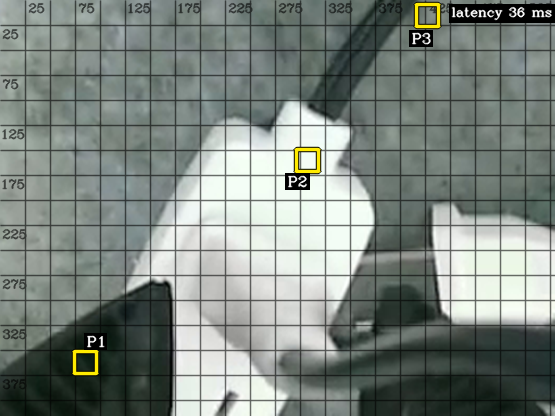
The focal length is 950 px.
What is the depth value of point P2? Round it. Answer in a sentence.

The picture puts point P2 at a depth of 6 inches.

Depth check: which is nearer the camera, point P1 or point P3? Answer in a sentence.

For point P1 versus point P3, closer to the camera is point P1.

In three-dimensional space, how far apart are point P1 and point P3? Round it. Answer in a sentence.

Measured in 3D, the distance from point P1 to point P3 is 3 inches.

